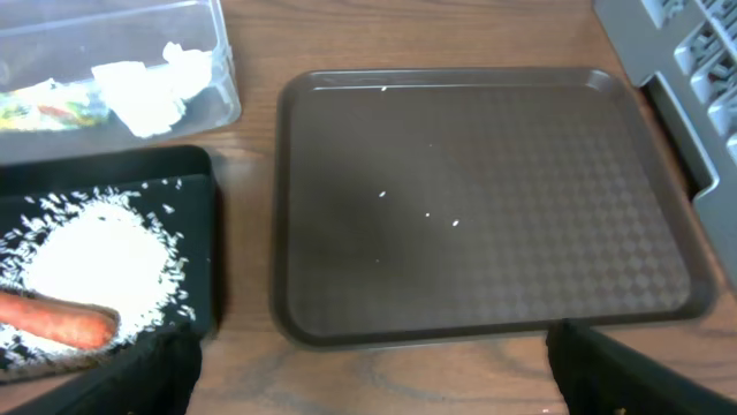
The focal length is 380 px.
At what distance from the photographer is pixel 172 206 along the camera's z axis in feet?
1.181

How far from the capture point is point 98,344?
0.952 ft

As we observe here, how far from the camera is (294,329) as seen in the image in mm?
318

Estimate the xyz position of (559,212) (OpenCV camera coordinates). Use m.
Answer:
(0.189, 0.004, 0.376)

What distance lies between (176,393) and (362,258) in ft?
0.862

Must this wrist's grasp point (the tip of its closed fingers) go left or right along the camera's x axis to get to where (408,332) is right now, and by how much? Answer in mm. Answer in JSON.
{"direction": "right", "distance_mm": 32}

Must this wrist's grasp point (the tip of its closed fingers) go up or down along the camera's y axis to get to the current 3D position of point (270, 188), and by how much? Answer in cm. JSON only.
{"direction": "up", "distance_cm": 5.4}

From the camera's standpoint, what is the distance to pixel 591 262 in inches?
14.02

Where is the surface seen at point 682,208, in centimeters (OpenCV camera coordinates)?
(31.7, 0.0, 37.8)

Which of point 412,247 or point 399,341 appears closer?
point 399,341

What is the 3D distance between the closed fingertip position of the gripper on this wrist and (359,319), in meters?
0.238

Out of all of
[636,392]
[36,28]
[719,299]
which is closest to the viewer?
[636,392]

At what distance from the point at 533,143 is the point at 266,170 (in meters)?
0.289

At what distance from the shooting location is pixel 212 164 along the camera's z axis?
38.5cm

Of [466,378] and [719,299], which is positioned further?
[719,299]

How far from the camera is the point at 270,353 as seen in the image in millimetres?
313

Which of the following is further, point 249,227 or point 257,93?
point 257,93

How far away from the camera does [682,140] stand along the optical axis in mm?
401

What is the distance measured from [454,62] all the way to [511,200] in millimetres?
191

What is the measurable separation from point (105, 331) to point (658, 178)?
0.543 metres

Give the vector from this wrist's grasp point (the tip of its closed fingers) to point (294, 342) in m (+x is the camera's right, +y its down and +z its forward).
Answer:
(-0.064, 0.079, 0.217)

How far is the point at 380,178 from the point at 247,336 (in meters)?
0.192

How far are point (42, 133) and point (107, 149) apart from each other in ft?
0.206

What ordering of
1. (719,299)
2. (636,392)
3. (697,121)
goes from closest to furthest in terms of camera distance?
(636,392) → (719,299) → (697,121)

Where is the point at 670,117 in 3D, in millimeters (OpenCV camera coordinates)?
(333, -101, 411)

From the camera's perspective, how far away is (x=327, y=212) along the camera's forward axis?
36.5cm

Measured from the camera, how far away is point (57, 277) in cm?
32.7
